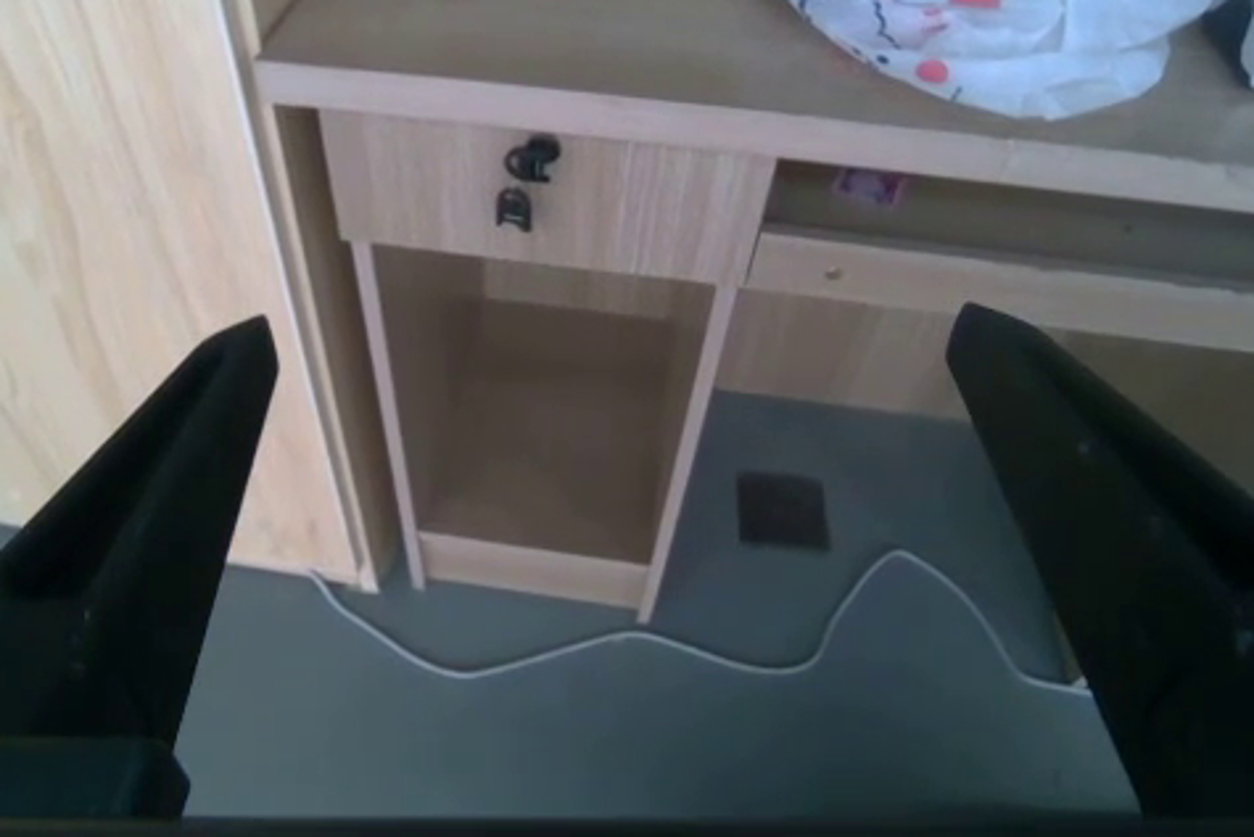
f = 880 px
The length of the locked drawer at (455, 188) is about 28.3 cm.
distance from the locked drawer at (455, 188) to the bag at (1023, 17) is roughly 34.7 cm
